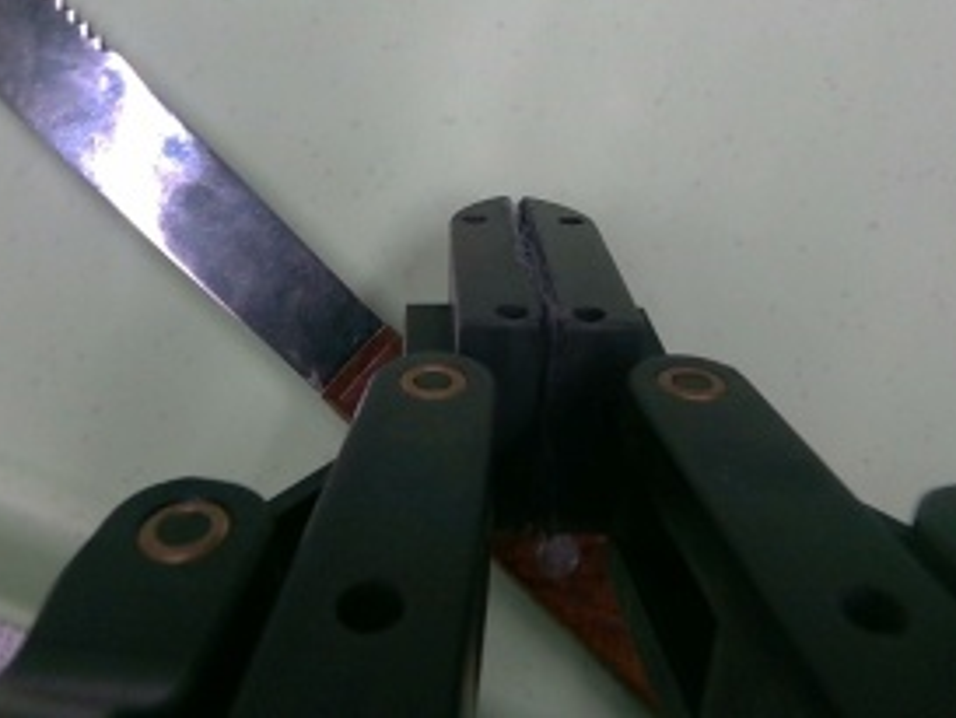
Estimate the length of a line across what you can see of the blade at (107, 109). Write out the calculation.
Physical size ≈ 1.5 cm
Edge pixels: (61, 155), (138, 79)
Apparent size = sqrt((138 - 61)^2 + (155 - 79)^2) = 108 px
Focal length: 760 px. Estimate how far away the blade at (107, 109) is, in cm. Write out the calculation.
Distance from the camera = focal length * physical size / apparent size = 760 * 1.5 / 108 = 10.6 cm
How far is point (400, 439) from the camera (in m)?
0.066
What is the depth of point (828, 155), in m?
0.116
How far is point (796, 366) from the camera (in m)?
0.115
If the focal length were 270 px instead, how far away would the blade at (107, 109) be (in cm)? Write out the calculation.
Distance from the camera = focal length * physical size / apparent size = 270 * 1.5 / 108 = 3.8 cm
